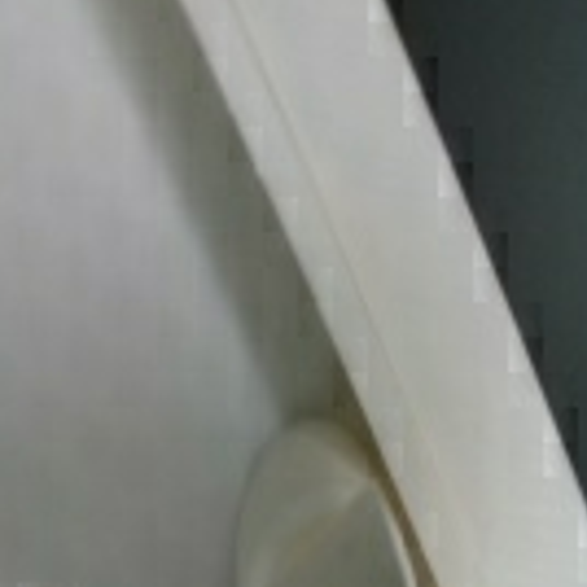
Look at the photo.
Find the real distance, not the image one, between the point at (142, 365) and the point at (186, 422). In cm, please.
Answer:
Approximately 1.1 centimeters
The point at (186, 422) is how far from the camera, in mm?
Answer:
Approximately 144 millimeters
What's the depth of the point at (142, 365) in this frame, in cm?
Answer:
Approximately 14.3 centimeters
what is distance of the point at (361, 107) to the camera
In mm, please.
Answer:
Approximately 117 millimeters
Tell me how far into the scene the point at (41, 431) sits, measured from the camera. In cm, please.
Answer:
Approximately 14.2 centimeters
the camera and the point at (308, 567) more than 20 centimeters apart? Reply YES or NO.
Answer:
NO
